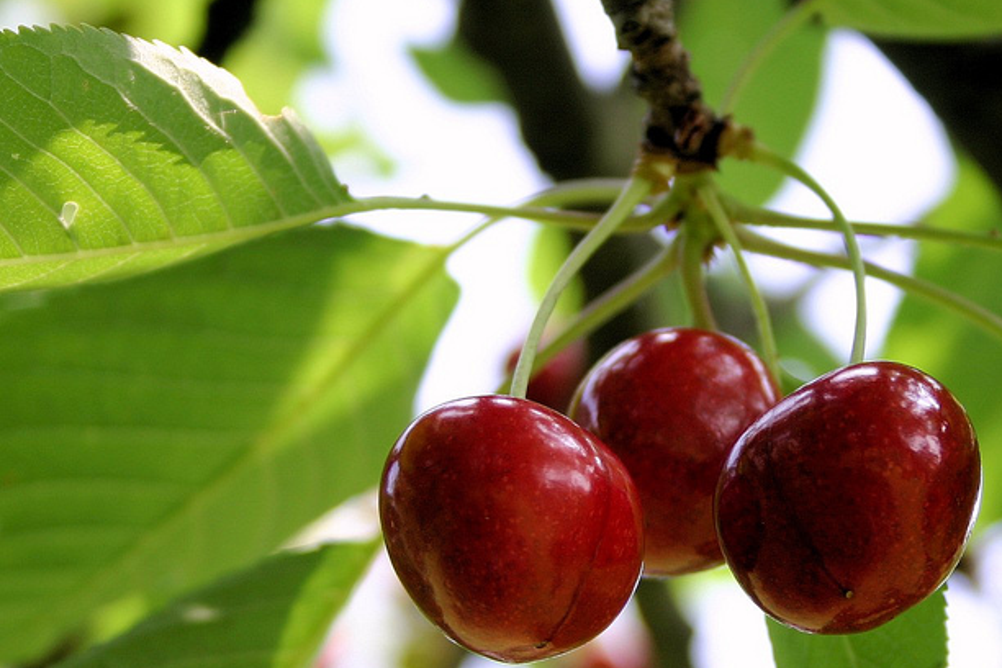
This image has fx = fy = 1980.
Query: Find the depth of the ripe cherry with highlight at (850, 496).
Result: 16.8 cm
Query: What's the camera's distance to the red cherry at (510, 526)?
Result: 16.8 cm
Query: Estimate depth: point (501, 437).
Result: 17.0 cm
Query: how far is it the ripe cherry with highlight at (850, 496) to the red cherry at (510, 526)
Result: 2.9 cm
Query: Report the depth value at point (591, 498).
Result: 17.1 cm
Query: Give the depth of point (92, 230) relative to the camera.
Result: 18.6 cm
